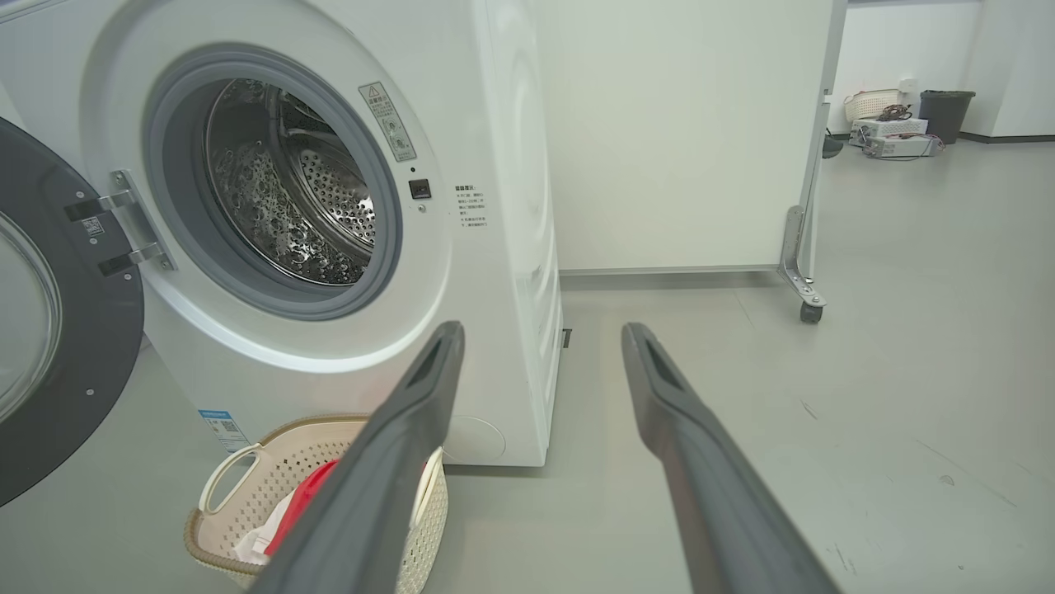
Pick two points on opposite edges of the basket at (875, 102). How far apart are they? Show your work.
Real size: about 33.2 cm
Endpoints: (845, 110), (898, 97)
Apparent size = sqrt((898 - 845)^2 + (110 - 97)^2) = 55 px
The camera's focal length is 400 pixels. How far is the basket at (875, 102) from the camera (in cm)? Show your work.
Depth = focal length * real size / apparent size = 400 * 33.2 / 55 = 241.5 cm
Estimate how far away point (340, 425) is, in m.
0.634
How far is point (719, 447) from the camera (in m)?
0.077
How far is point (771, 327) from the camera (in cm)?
95.1
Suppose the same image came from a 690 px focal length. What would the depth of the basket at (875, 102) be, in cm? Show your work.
Depth = focal length * real size / apparent size = 690 * 33.2 / 55 = 416.5 cm
